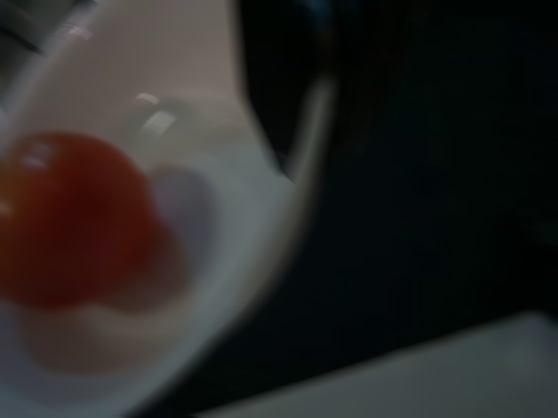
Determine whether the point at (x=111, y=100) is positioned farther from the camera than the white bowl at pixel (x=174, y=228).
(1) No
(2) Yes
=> (2)
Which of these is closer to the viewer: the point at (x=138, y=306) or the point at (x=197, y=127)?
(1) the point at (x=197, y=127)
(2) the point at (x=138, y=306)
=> (2)
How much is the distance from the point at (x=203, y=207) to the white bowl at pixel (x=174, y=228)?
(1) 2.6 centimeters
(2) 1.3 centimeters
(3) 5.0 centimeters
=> (2)
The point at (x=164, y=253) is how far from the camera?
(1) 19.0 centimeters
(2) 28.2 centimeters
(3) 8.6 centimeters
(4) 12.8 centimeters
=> (4)
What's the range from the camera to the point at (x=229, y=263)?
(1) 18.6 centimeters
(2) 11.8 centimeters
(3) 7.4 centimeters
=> (2)
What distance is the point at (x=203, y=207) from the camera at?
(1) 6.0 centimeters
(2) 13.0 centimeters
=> (2)
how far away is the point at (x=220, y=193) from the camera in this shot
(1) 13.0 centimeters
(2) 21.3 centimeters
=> (1)
